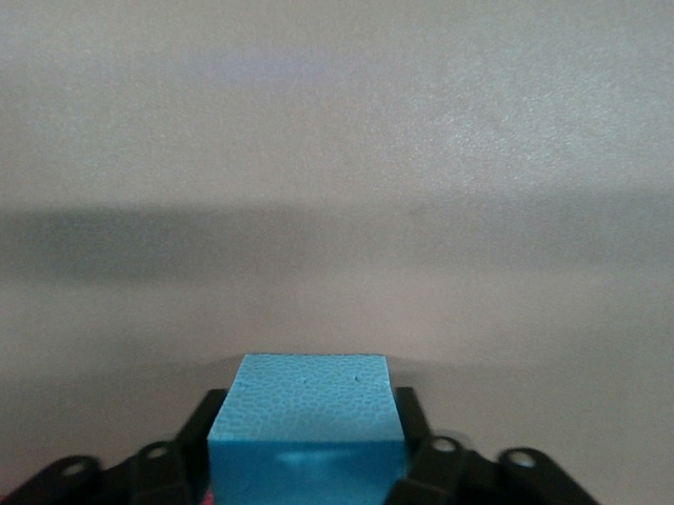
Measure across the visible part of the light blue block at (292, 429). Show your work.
Physical span ≈ 5.7 cm
Endpoints: (211, 429), (401, 429)
Apparent span = 401 − 211 = 190 px
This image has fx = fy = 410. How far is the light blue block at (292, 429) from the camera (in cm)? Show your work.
Distance = focal length × physical span / apparent span = 410 × 5.7 / 190 = 12.3 cm
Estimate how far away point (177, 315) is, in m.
0.17
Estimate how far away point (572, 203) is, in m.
0.16
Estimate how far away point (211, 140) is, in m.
0.16
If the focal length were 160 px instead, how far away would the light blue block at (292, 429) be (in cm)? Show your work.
Distance = focal length × physical span / apparent span = 160 × 5.7 / 190 = 4.8 cm
